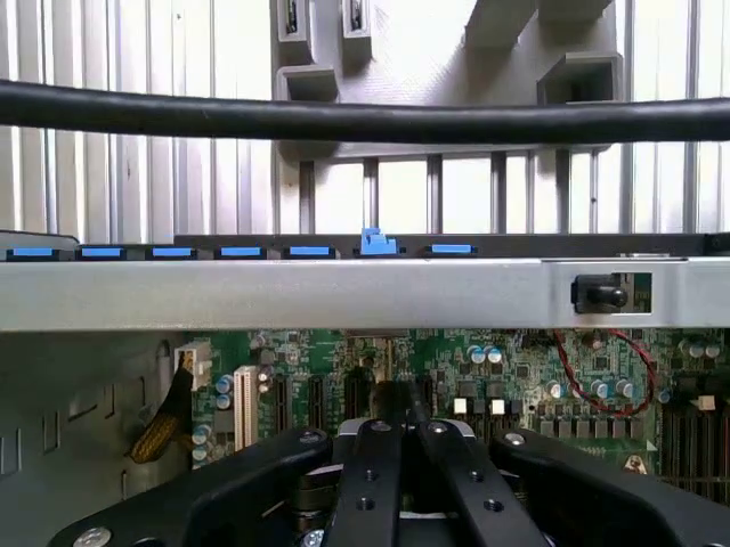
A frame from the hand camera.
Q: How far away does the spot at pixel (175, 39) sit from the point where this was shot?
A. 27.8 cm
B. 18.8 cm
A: A
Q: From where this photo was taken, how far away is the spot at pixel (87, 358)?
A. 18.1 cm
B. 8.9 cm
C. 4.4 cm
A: A
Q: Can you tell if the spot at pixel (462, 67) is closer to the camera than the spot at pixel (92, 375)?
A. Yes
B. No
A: B
